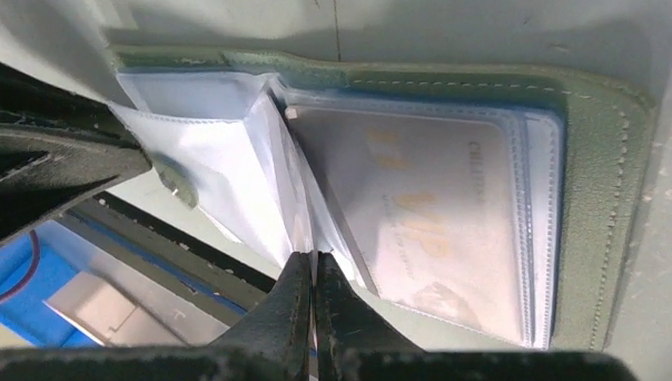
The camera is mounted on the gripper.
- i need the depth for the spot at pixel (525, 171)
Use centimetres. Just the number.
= 10.4
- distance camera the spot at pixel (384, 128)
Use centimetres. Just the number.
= 11.6
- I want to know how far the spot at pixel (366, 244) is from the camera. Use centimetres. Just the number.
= 15.8
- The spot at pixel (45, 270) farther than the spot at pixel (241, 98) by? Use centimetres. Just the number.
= 49.7
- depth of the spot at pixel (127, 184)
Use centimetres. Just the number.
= 26.6
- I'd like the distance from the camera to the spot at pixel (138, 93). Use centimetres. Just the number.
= 16.5
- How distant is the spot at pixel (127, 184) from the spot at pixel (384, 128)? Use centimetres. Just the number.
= 19.9
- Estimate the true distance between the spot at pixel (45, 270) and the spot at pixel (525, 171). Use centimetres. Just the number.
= 69.8
